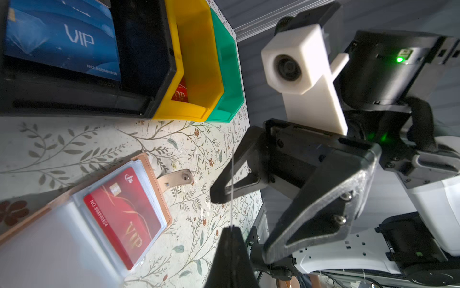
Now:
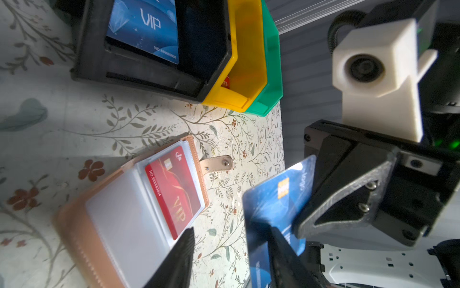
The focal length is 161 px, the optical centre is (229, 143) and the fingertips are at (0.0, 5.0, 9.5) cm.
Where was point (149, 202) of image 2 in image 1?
[93, 236]
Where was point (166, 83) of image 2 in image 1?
[103, 104]
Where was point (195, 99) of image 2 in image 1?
[142, 116]
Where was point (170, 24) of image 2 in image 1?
[107, 39]
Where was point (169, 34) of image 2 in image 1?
[106, 50]
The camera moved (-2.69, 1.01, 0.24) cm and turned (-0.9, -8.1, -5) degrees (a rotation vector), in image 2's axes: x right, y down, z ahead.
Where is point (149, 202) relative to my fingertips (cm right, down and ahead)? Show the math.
Same point in image 1: (93, 236)
Lens distortion: small
Without the rotation = (93, 236) rotated by (0.9, 8.1, 5) degrees = (123, 214)
Disparity in x = 123 - 149 = -26 px
Pixels from centre = 123 - 229 = -106 px
Depth = (focal length * move right - pixels from centre * move ahead) / disparity = (161 * (-2.69) - (-106) * 0.24) / (-26) = (-433.09 - (-25.44)) / (-26) = -407.65 / (-26) = 15.7 cm
Right of the camera ≈ -7.8 cm
Down from the camera ≈ 5.4 cm
From the fingertips = (right, down, depth) - fingertips = (-7.8, 5.4, 15.7) - (0.0, 5.0, 9.5) = (-7.8, 0.4, 6.2) cm
Would the fingertips close on that exact spot? no
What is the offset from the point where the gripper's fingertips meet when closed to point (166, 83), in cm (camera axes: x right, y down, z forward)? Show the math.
Same point in image 1: (103, 104)
Lens distortion: small
Without the rotation = (103, 104) rotated by (0.9, 8.1, 5) degrees = (139, 96)
Disparity in x = 139 - 166 = -27 px
Pixels from centre = 139 - 229 = -90 px
Depth = (focal length * move right - pixels from centre * move ahead) / disparity = (161 * (-2.69) - (-90) * 0.24) / (-27) = (-433.09 - (-21.6)) / (-27) = -411.49 / (-27) = 15.2 cm
Right of the camera ≈ -5.9 cm
Down from the camera ≈ -5.4 cm
From the fingertips = (right, down, depth) - fingertips = (-5.9, -5.4, 15.2) - (0.0, 5.0, 9.5) = (-5.9, -10.4, 5.7) cm
Would the fingertips close on that exact spot? no
